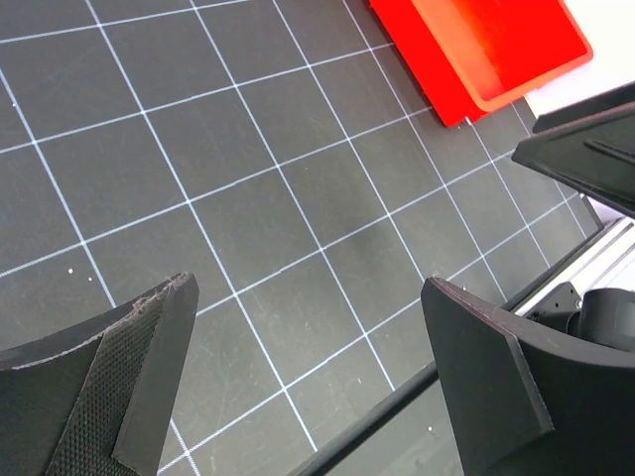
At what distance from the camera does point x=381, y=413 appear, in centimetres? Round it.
43
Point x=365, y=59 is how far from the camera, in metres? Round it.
0.53
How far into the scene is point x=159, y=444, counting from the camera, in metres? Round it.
0.11
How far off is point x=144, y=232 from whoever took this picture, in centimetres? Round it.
38
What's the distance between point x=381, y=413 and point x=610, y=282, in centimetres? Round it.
44
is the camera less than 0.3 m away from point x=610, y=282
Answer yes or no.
No
